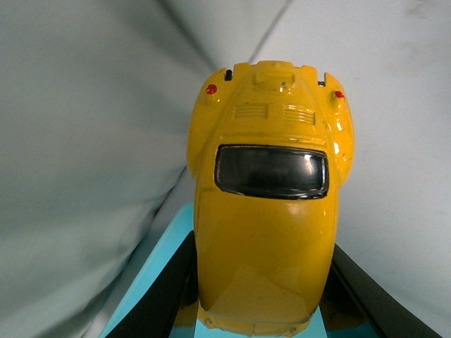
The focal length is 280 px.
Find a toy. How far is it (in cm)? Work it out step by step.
Location: (270, 212)
Edge pixels: (196, 185), (338, 212)
Apparent span = sqrt((338 - 196)**2 + (212 - 185)**2) = 145 px
Physical span ~ 3.6 cm
Depth = focal length * physical span / apparent span = 280 * 3.6 / 145 = 7.0 cm
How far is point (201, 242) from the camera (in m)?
0.072
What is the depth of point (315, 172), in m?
0.067
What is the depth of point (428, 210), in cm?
28.8
